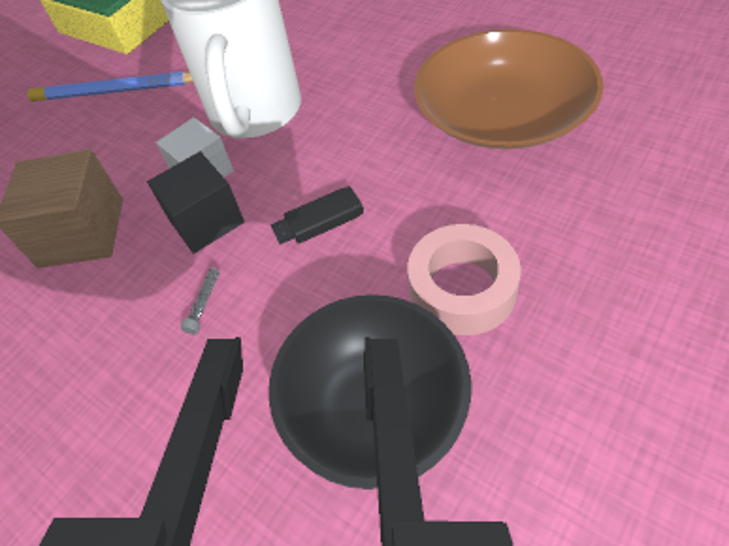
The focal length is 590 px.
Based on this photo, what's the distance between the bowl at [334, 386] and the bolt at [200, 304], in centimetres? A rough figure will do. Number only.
8
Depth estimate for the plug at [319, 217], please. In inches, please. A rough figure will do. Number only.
13
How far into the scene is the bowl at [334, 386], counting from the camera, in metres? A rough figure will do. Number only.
0.27
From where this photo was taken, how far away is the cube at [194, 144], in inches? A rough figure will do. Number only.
13
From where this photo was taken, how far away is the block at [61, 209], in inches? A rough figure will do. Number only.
12
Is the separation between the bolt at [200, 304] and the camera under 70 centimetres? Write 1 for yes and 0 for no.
1
